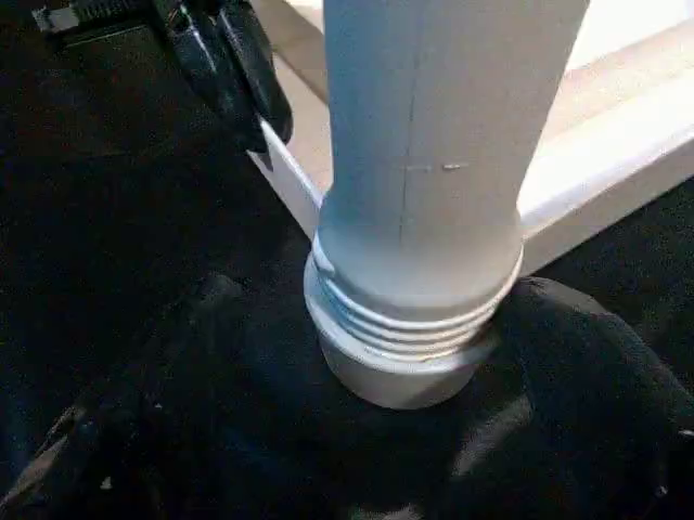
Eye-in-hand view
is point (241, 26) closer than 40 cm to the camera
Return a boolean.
true

